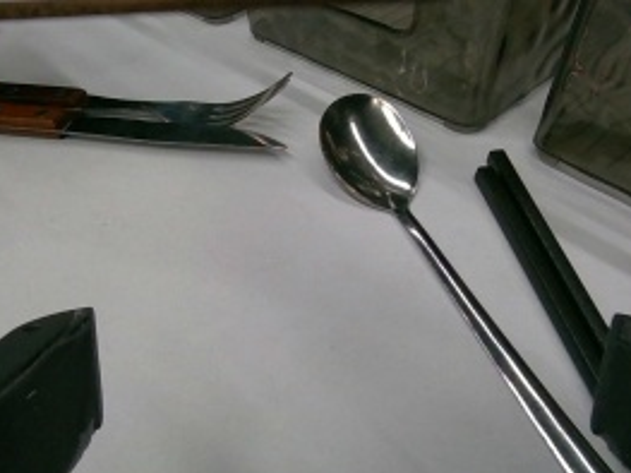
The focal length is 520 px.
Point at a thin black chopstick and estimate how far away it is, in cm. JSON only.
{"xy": [562, 294], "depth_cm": 15.6}
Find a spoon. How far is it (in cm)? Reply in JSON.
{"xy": [368, 145], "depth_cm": 19.5}
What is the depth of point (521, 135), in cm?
21.2
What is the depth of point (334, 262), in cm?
17.6
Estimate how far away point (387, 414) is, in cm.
14.0
